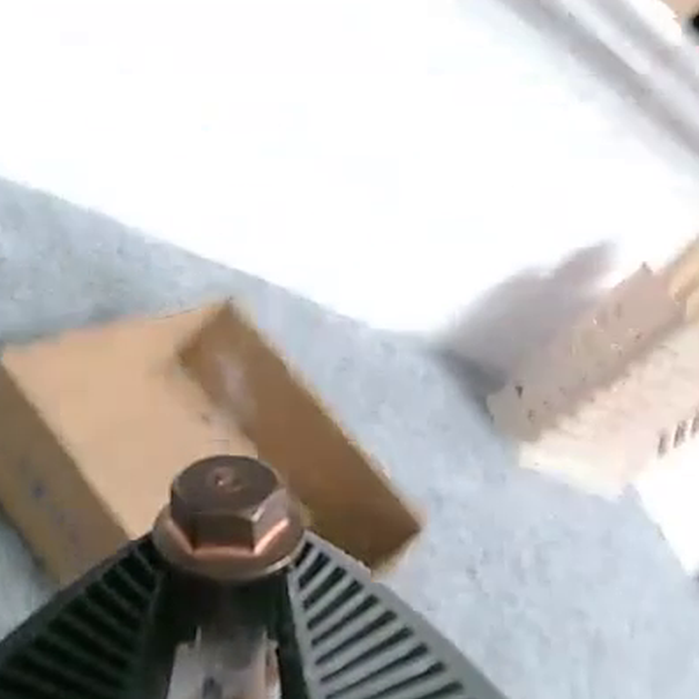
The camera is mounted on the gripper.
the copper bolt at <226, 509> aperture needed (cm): 2.0
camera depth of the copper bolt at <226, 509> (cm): 11.1
